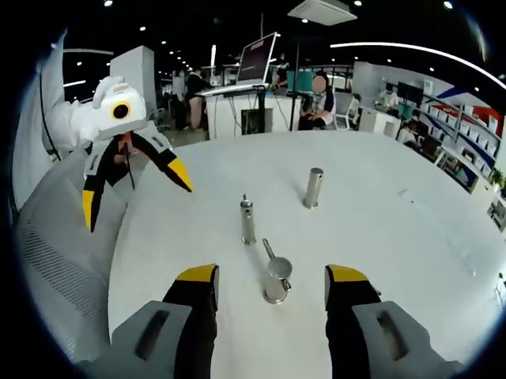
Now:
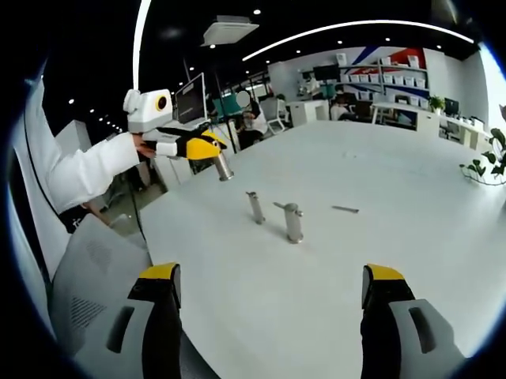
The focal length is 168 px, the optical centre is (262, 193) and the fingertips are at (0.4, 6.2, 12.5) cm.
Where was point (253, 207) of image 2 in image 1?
[243, 223]
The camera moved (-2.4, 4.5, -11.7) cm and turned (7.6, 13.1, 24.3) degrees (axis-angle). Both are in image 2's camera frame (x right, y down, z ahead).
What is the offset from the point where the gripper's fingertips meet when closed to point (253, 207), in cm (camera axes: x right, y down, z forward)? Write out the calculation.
In image 1: (243, 223)
Lens distortion: small
With the camera's turn undone = (243, 223) rotated by (-7.6, -13.1, -24.3) degrees = (223, 262)
Shift in y = 262 - 207 = 55 px
Pixels from centre = 262 - 193 = 69 px
Depth = (focal length * move down - pixels from centre * move ahead) / shift = (168 * 4.5 - 69 * (-11.7)) / 55 = (756 - (-807.3)) / 55 = 1563.3 / 55 = 28.4 cm
Right of the camera = (x - centre x) * depth / focal length = (253 - 262) * 28.4 / 168 = -1.5 cm
Down from the camera = (y - centre y) * depth / focal length = (207 - 193) * 28.4 / 168 = 2.4 cm
From the fingertips = (right, down, depth) - fingertips = (-1.5, 2.4, 28.4) - (0.4, 6.2, 12.5) = (-1.9, -3.8, 15.9) cm
Is that point where the fingertips would close? no
